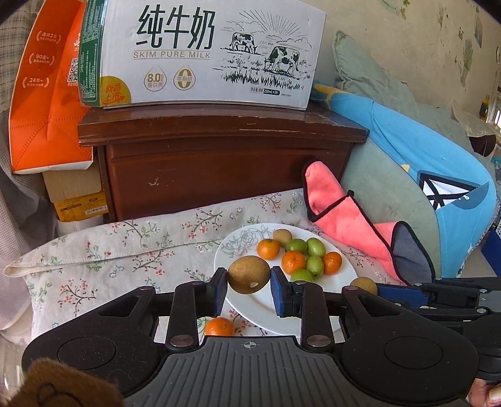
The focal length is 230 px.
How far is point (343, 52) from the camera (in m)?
0.558
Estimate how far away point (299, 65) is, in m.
0.331
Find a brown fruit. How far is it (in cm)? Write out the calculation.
Location: (249, 273)
Edge pixels: (249, 255), (249, 293)
Size in the image = 293 − 255 = 38 px
True size ≈ 2.5 cm
Depth = focal length × true size ÷ size in the image = 230 × 2.5 ÷ 38 = 15.1 cm
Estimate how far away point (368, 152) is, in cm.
42.4
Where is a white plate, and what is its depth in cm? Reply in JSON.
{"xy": [256, 307], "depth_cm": 25.2}
